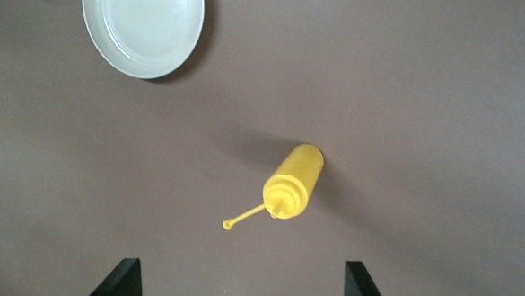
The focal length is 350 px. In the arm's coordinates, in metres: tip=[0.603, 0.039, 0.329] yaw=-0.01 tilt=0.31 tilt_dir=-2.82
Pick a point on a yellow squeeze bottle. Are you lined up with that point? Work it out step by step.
Yellow squeeze bottle: at (293, 181)
Spot straight below the gripper: (328, 135)
Error right in the picture ≈ -0.019 m
Error up in the picture ≈ -0.021 m
Picture right, in the arm's axes = (cos(yaw), sin(yaw)) = (cos(-0.01), sin(-0.01)) = (1.000, -0.010)
Picture up, in the arm's axes = (-sin(yaw), cos(yaw)) = (0.010, 1.000)
Move = error right * picture right + error up * picture up = -0.019 * (1.000, -0.010) + (-0.021) * (0.010, 1.000) = (-0.019, -0.021) m
New position = tip + move = (0.603, 0.039) + (-0.019, -0.021) = (0.584, 0.018) m
Distance to move = sqrt((-0.019)^2 + (-0.021)^2) = 0.028 m
Lined up (within 0.02 m)? 0.028 >= 0.02, so no
